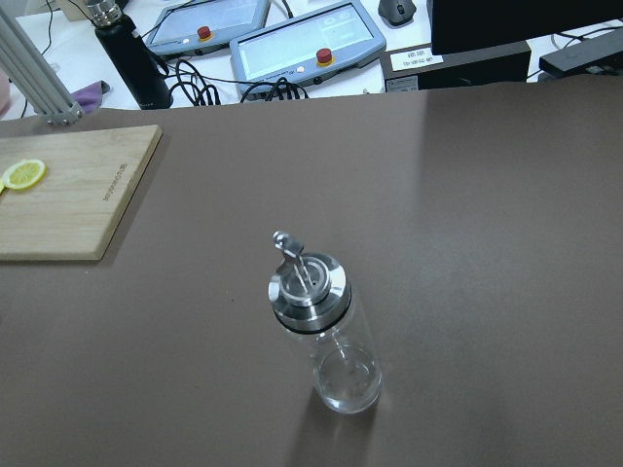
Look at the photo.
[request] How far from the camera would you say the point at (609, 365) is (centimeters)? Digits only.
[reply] 37
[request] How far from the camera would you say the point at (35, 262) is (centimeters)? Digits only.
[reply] 59
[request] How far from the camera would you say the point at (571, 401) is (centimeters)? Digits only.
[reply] 36
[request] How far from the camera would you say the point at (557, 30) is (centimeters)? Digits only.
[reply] 60
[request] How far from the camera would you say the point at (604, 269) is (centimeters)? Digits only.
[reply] 42
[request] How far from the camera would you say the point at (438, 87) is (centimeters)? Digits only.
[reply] 73
